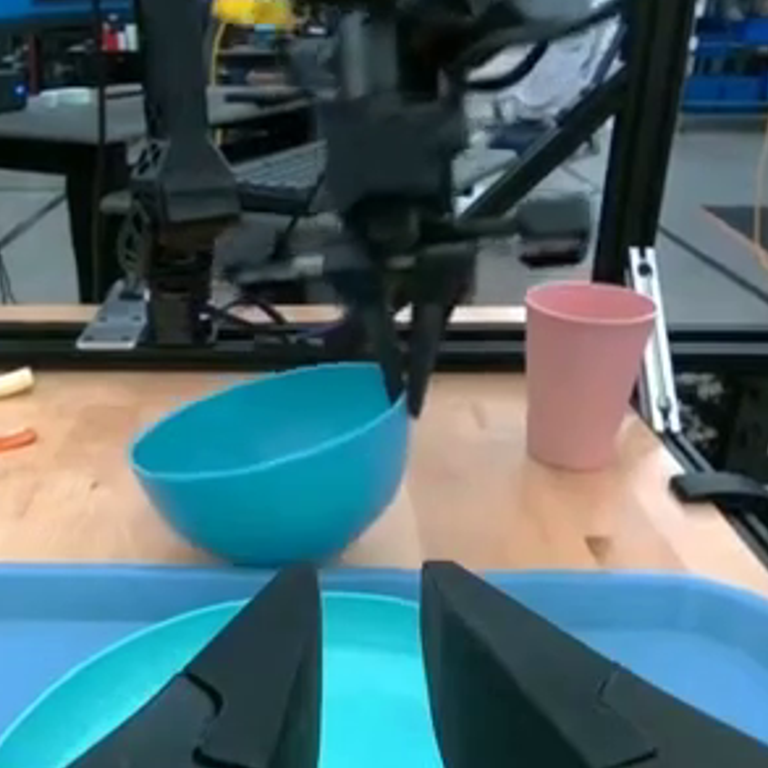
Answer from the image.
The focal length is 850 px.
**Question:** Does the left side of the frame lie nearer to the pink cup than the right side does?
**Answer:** No.

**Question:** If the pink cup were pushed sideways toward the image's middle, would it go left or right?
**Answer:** Left.

